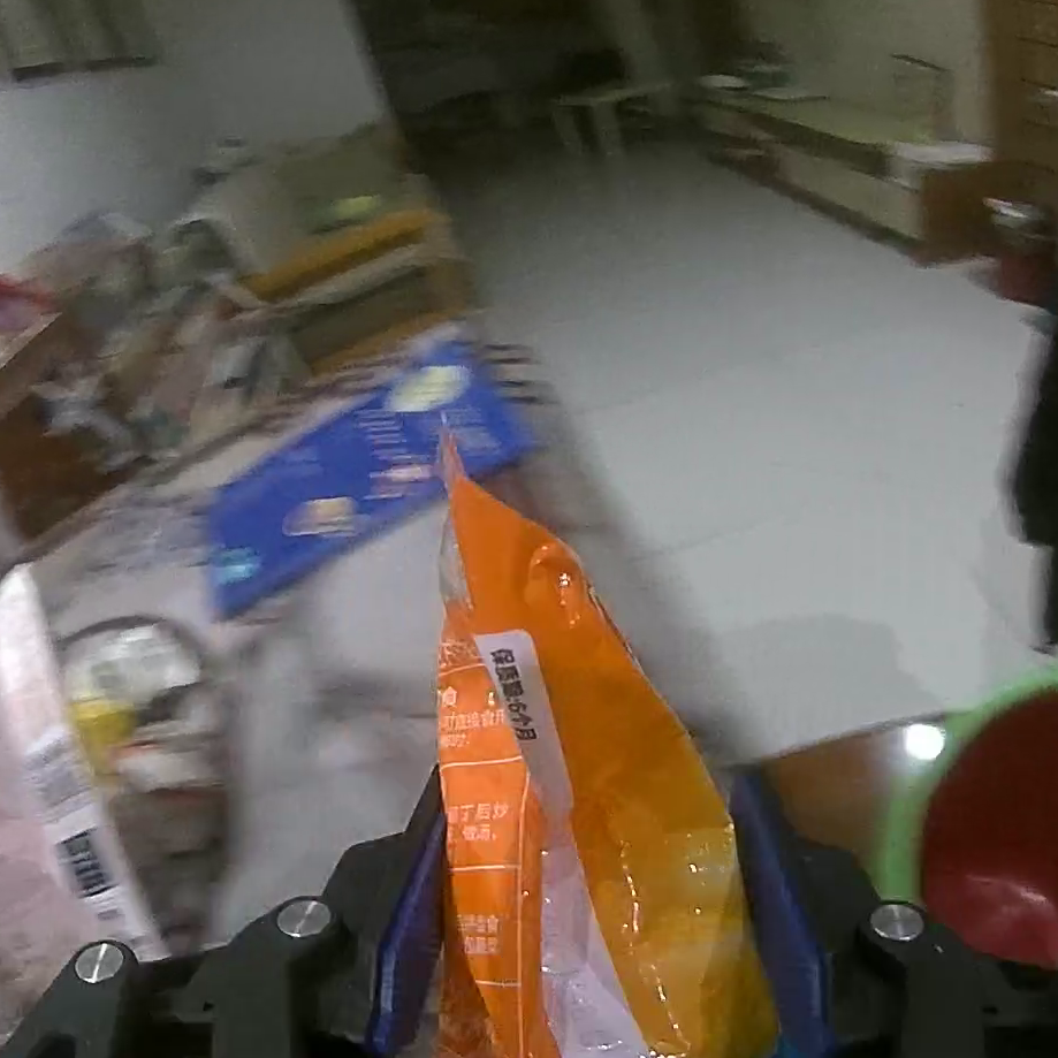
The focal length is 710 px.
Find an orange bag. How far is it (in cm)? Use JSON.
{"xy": [604, 992], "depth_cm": 8.9}
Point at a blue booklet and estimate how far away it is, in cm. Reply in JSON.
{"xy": [367, 467], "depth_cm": 49.9}
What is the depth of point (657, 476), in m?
1.59
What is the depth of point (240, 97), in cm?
236.6
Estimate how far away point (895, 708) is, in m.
1.08
